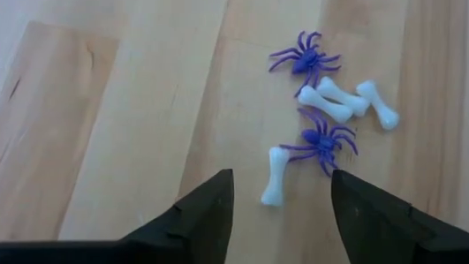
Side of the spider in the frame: right.
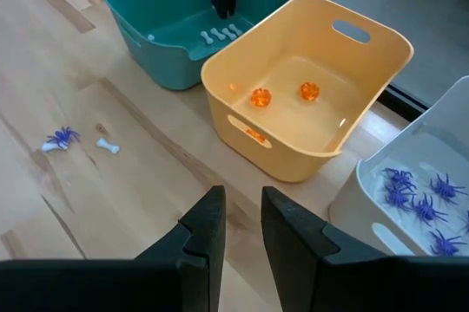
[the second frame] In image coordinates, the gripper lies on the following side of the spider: left.
